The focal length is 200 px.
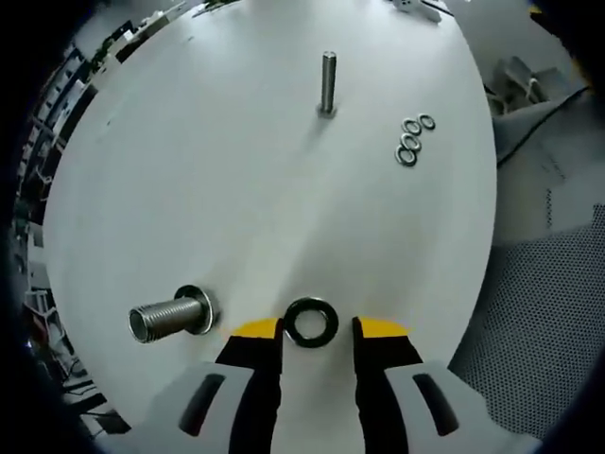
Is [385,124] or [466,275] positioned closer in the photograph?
[466,275]

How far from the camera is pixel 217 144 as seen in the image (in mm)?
148

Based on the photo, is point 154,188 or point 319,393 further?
point 154,188

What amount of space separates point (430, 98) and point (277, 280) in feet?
0.770

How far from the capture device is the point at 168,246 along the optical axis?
13.4cm

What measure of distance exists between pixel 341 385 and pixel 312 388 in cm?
2.2

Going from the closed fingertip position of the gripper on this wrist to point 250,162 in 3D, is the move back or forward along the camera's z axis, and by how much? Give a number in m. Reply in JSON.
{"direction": "forward", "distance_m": 0.020}

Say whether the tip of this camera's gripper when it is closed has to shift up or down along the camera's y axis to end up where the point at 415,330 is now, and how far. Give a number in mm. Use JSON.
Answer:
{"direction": "down", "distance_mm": 24}

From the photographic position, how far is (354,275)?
12.9 cm

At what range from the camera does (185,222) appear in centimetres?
13.7

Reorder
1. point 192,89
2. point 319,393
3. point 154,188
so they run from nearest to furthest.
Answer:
point 319,393 → point 154,188 → point 192,89

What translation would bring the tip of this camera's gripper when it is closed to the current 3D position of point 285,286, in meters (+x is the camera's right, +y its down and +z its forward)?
(-0.018, -0.013, 0.004)

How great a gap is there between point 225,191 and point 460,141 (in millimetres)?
224

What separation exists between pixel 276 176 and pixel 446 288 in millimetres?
156

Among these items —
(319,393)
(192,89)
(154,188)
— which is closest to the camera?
(319,393)

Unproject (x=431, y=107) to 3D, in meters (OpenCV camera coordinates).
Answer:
(0.121, -0.129, 0.155)

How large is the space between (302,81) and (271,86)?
3.2cm

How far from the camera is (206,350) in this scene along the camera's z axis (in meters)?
0.119

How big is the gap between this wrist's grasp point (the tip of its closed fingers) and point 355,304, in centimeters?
2.9

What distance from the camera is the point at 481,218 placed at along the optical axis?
13.5 cm

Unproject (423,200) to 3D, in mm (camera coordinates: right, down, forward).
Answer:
(82, -22, 137)

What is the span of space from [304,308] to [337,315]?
2.3cm

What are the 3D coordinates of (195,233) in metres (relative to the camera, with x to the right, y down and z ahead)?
(-0.094, 0.002, 0.135)

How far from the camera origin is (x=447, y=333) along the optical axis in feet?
0.391

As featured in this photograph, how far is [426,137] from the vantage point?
14.7cm

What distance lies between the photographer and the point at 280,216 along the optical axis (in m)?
0.136

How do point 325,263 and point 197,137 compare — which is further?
point 197,137
